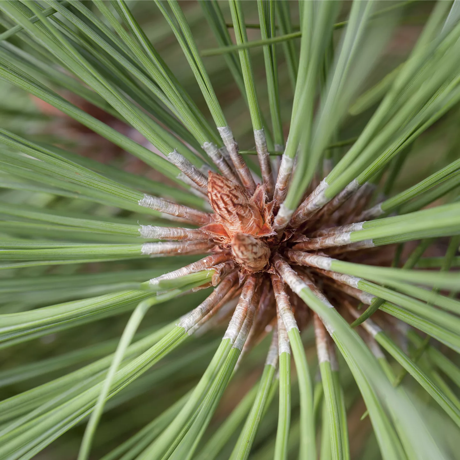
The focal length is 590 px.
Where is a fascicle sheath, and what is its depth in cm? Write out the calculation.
Pixel: (193, 266)
Endpoints: (149, 282), (229, 254)
Apparent size = sqrt((229 - 149)^2 + (282 - 254)^2) = 85 px
True size ≈ 1.5 cm
Depth = focal length * true size / apparent size = 590 * 1.5 / 85 = 10.4 cm
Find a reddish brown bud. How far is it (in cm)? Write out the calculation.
Pixel: (233, 206)
Endpoints: (209, 173), (256, 234)
Apparent size = sqrt((256 - 209)^2 + (234 - 173)^2) = 77 px
True size ≈ 1.3 cm
Depth = focal length * true size / apparent size = 590 * 1.3 / 77 = 10.0 cm
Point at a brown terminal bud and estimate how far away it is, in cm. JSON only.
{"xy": [250, 252], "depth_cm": 9.6}
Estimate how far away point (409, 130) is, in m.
0.094
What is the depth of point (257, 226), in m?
0.103
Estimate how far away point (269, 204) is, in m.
0.104
